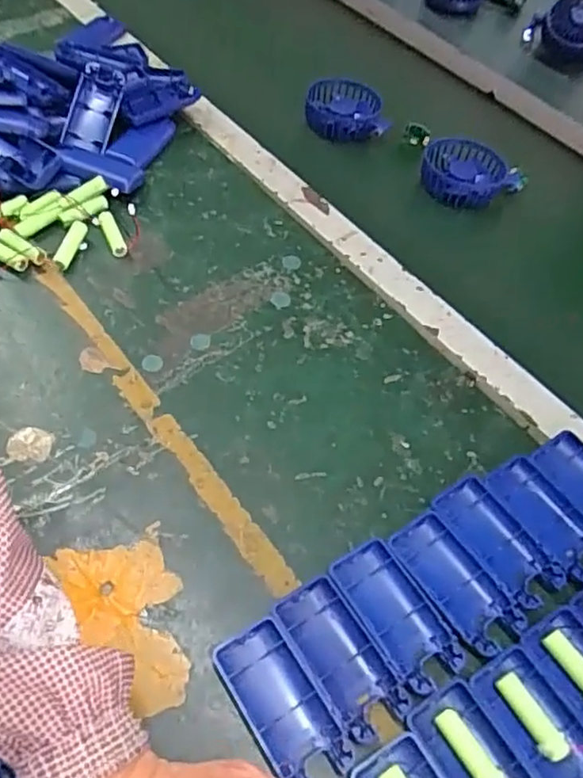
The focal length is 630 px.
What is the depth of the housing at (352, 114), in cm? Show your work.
Edge pixels: (303, 109), (382, 109)
Physical span ≈ 9.5 cm
Span in pixels = 382 - 303 = 79 px
Depth = focal length * physical span / span in pixels = 630 * 9.5 / 79 = 75.8 cm
